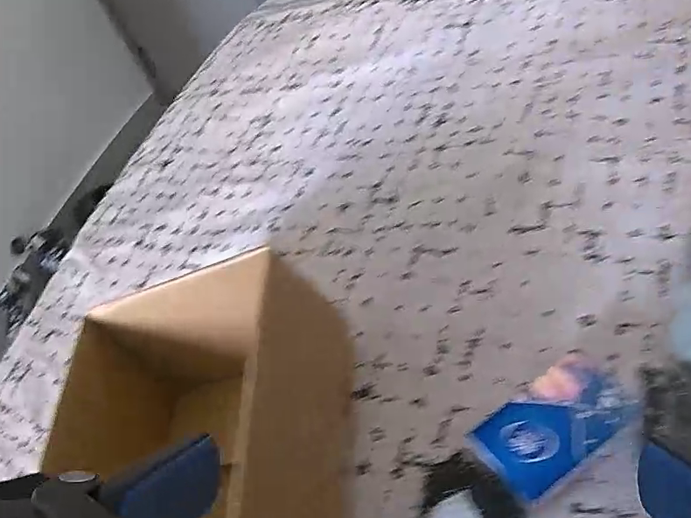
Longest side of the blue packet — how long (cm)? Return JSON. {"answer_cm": 7.2}
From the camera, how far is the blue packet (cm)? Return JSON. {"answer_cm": 29.8}
